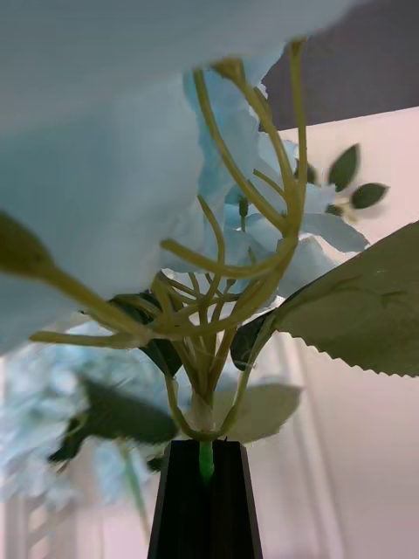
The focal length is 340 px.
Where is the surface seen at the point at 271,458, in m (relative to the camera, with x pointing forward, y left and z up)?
(0.355, -0.066, -0.187)

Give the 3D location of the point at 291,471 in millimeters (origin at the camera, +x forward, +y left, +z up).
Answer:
(352, -87, -199)

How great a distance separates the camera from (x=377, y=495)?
13.62 inches

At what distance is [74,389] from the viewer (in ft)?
1.213

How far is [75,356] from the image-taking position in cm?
38.4

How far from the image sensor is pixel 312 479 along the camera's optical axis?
0.352 metres

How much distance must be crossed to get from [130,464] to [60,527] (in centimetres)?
8.5

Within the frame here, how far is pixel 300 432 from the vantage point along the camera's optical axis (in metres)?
0.364

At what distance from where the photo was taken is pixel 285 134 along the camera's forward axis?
46.1cm

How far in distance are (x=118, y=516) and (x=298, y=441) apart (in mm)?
200

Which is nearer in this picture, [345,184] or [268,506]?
[268,506]

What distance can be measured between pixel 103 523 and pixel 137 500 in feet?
0.130

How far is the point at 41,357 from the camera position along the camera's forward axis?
1.234 ft

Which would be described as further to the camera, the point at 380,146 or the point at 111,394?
the point at 380,146

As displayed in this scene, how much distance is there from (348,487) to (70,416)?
0.299 m

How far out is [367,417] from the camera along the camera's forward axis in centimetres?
36.6

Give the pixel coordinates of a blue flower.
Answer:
[131, 175]

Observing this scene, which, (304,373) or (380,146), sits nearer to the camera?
(304,373)
